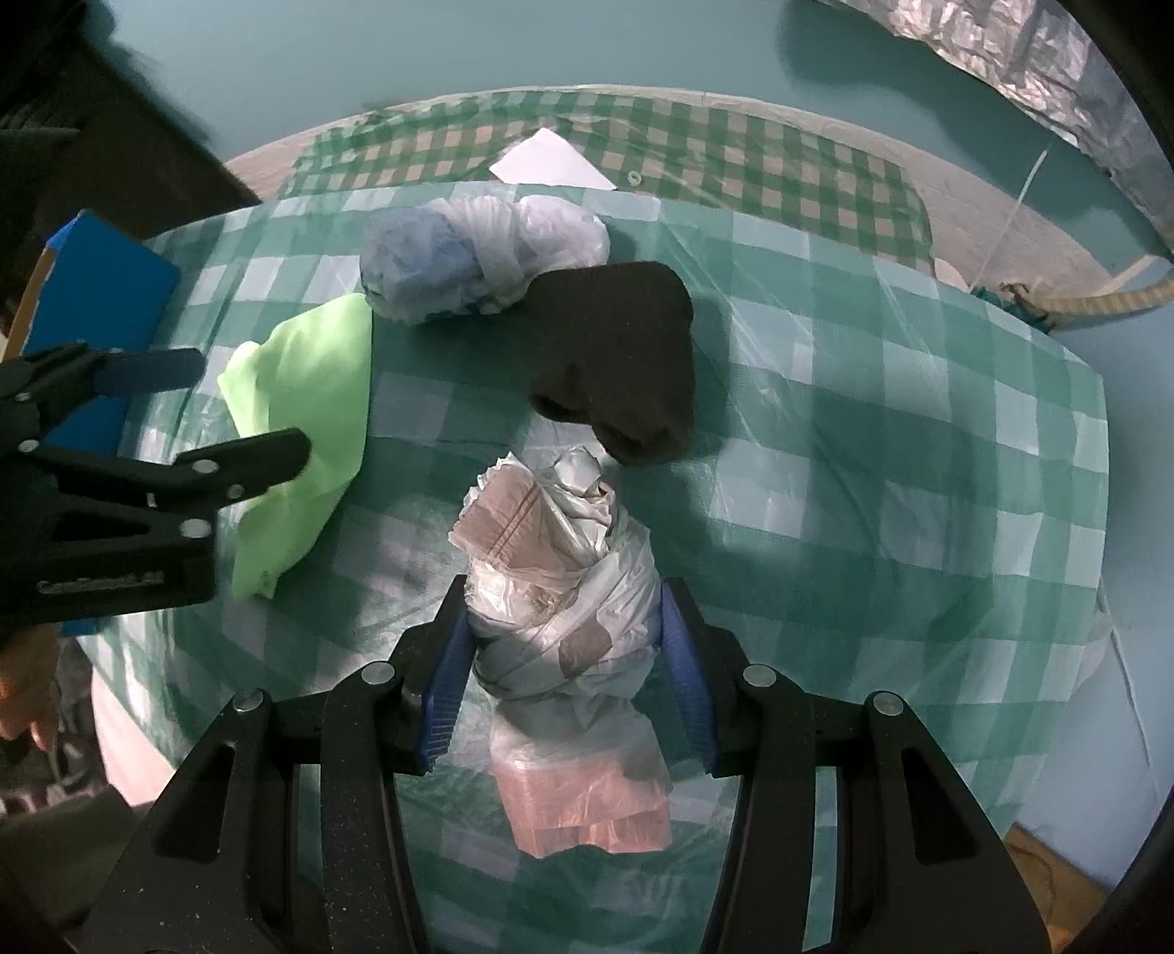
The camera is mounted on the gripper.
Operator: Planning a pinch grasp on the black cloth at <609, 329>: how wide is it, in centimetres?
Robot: 4.5 centimetres
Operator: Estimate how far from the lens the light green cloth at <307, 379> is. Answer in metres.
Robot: 0.173 metres
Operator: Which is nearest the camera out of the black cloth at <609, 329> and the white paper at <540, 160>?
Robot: The black cloth
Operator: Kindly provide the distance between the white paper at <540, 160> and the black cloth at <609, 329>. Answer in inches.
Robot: 23.9 inches
